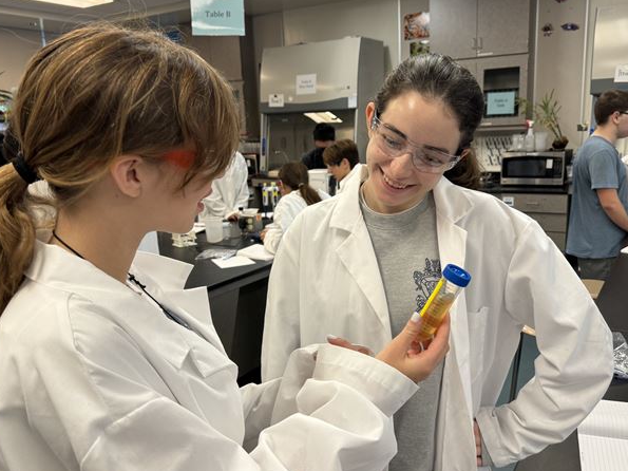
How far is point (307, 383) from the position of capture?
88 cm

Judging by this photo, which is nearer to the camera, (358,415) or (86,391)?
(86,391)

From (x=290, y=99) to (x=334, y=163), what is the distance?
2.53 metres

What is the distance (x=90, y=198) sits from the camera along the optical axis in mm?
706

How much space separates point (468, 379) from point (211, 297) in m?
1.63

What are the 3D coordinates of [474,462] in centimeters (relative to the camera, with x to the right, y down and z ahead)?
(33, 47, 106)

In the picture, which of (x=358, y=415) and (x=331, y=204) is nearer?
(x=358, y=415)

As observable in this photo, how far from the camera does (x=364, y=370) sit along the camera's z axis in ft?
2.78

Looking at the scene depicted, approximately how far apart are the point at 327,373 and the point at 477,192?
0.57m

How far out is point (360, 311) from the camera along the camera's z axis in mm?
1123

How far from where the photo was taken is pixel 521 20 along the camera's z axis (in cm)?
477

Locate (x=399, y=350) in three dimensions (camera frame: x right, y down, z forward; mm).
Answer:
(144, 192, 873)

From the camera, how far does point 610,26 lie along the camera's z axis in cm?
456

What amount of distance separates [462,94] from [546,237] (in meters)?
0.35

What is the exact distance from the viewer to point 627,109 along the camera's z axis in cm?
294

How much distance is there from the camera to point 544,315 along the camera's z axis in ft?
3.39

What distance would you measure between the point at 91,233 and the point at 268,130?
231 inches

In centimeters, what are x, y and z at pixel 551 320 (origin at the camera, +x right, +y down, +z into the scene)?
(47, 17, 103)

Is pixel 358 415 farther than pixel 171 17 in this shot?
No

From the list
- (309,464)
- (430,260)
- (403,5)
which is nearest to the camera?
(309,464)

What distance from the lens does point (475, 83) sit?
3.50ft

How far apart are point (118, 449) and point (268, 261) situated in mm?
2282

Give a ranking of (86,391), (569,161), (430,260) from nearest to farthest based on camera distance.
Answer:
(86,391), (430,260), (569,161)
